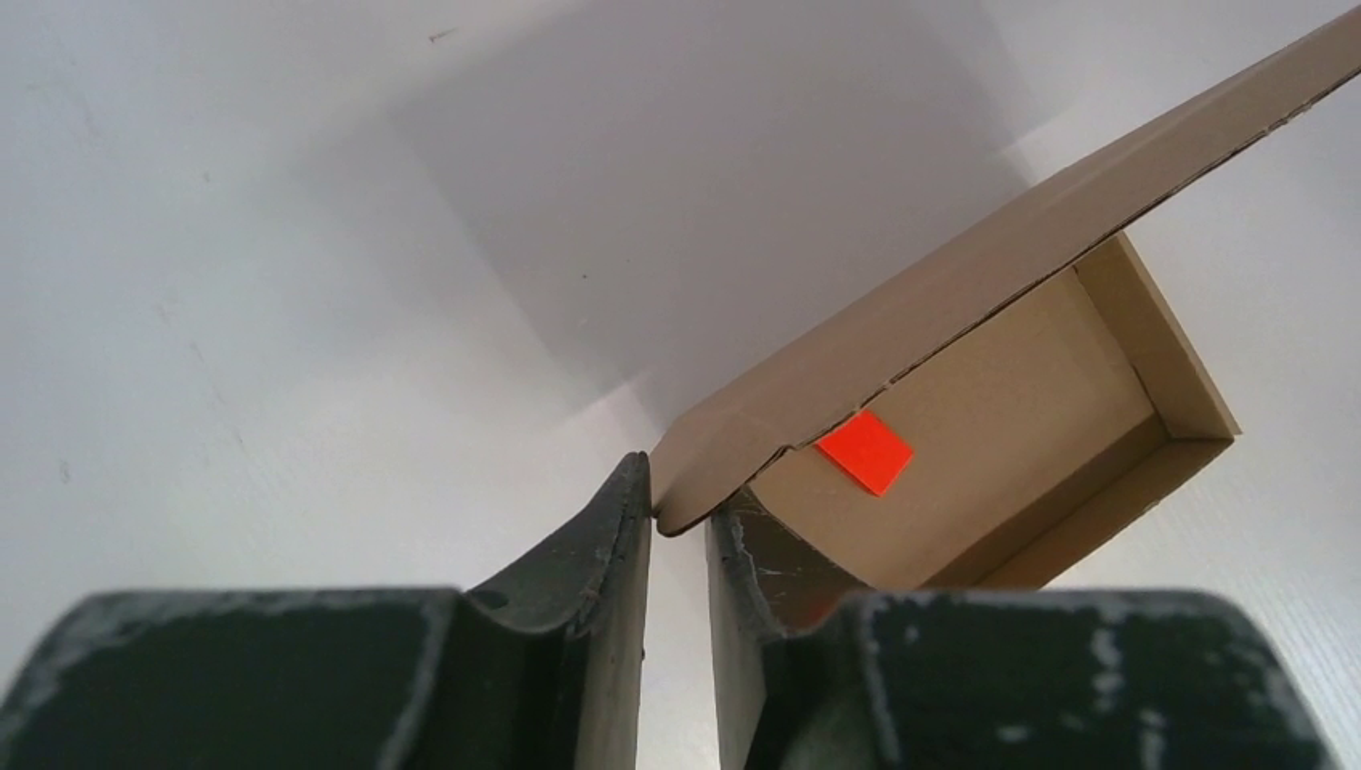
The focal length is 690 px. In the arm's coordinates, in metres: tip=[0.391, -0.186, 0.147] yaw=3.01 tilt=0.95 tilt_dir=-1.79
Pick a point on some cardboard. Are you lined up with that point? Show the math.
Cardboard: pixel (748, 429)
Going straight down, the gripper lands at: (676, 469)
Offset right in the picture ≈ 0.009 m
Offset up in the picture ≈ 0.008 m
Picture right, in the arm's axes = (cos(yaw), sin(yaw)) = (cos(3.01), sin(3.01)) = (-0.991, 0.131)
Picture up, in the arm's axes = (-sin(yaw), cos(yaw)) = (-0.131, -0.991)
Move = offset right * picture right + offset up * picture up = 0.009 * (-0.991, 0.131) + 0.008 * (-0.131, -0.991) = (-0.010, -0.007) m
Goal = tip + move = (0.391, -0.186) + (-0.010, -0.007) = (0.381, -0.193) m
Distance to move = sqrt((-0.010)^2 + (-0.007)^2) = 0.012 m
Lined up (within 0.02 m)? 0.012 < 0.02, so yes
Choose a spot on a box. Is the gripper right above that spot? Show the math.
Box: pixel (1013, 353)
Going straight down, the gripper lands at: (676, 469)
Offset right in the picture ≈ 0.164 m
Offset up in the picture ≈ 0.042 m
Picture right, in the arm's axes = (cos(yaw), sin(yaw)) = (cos(3.01), sin(3.01)) = (-0.991, 0.131)
Picture up, in the arm's axes = (-sin(yaw), cos(yaw)) = (-0.131, -0.991)
Move = offset right * picture right + offset up * picture up = 0.164 * (-0.991, 0.131) + 0.042 * (-0.131, -0.991) = (-0.168, -0.020) m
Goal = tip + move = (0.391, -0.186) + (-0.168, -0.020) = (0.223, -0.206) m
Distance to move = sqrt((-0.168)^2 + (-0.020)^2) = 0.169 m
Lined up (within 0.02 m)? 0.169 >= 0.02, so no
